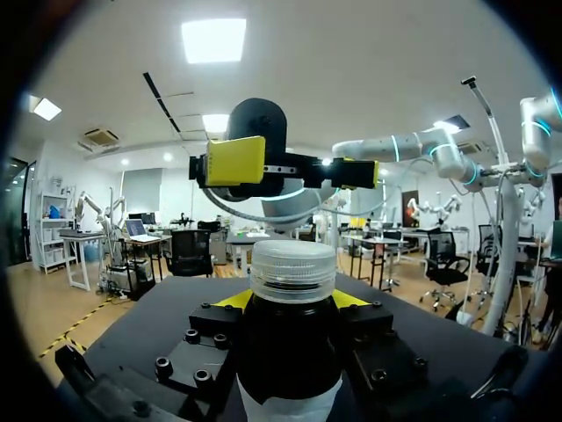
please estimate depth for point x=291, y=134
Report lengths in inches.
About 107.4 in.
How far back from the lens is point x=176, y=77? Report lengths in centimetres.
About 122.0 cm.
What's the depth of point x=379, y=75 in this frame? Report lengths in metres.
About 1.253 m.
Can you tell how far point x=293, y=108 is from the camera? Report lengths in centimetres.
About 203.0 cm.
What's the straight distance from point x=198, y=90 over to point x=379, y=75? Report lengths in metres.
About 1.893 m.
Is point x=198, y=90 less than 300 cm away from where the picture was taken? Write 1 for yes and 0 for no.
1
